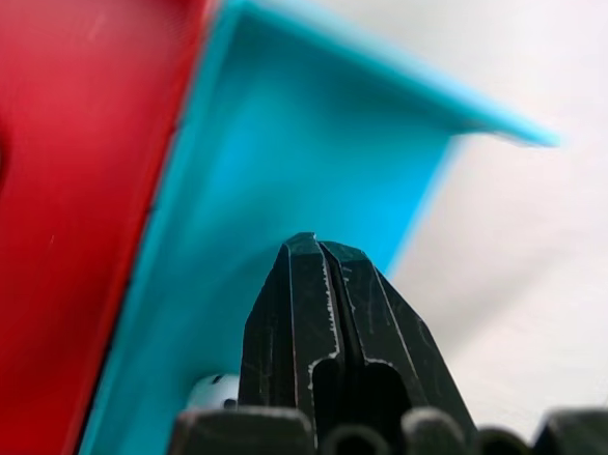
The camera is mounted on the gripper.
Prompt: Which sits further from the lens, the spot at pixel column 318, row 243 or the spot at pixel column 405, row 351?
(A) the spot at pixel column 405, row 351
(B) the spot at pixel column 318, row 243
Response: B

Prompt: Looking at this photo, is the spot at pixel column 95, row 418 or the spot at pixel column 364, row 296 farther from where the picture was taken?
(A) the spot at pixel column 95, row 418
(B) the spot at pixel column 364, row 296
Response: A

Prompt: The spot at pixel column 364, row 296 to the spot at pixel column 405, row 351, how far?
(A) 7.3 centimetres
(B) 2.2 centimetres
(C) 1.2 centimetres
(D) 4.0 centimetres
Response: C

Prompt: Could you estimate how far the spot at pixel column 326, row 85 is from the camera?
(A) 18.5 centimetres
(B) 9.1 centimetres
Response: B

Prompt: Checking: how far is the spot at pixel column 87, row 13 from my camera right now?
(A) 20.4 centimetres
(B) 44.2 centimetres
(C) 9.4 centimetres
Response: C

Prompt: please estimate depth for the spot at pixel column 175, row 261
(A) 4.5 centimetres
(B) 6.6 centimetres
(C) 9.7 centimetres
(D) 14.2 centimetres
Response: C

